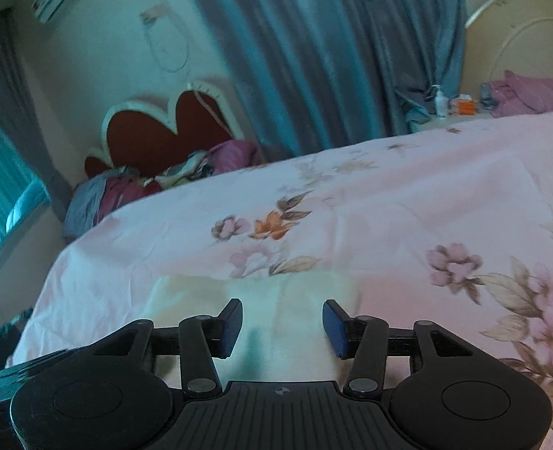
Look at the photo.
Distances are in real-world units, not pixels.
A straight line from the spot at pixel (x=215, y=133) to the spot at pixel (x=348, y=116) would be 0.76 meters long.
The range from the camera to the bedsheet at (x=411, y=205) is 0.26 meters.
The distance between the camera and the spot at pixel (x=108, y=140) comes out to 1.66 meters.
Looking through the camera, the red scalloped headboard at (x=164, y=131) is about 1.57 meters away.
